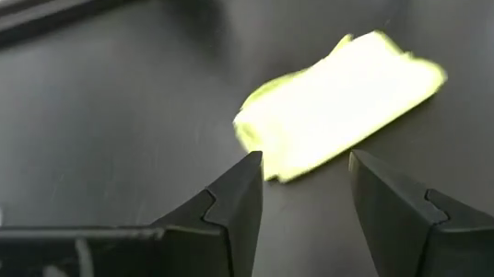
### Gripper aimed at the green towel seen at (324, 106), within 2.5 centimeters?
No.

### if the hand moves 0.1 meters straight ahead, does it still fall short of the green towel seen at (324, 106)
Yes.

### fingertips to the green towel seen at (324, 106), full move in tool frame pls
Right 2.9 centimeters, down 3.1 centimeters, forward 16.2 centimeters.

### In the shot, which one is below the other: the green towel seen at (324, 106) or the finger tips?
The finger tips.

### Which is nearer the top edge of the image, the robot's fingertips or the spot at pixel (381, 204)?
The robot's fingertips.

